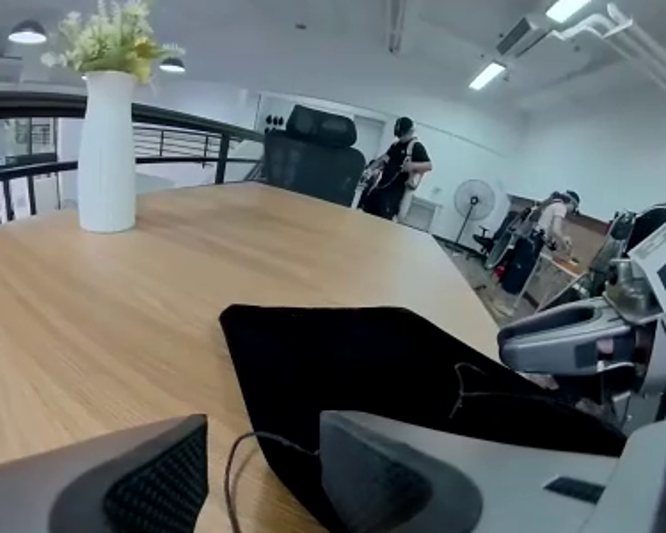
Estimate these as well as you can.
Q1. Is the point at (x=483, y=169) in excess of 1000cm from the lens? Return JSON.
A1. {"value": false}

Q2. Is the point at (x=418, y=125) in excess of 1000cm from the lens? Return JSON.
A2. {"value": false}

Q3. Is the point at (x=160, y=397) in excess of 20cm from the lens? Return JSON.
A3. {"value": false}

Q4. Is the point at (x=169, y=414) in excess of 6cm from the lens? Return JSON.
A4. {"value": true}

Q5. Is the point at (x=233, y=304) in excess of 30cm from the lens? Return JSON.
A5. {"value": false}

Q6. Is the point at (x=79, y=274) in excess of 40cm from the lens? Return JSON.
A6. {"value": false}

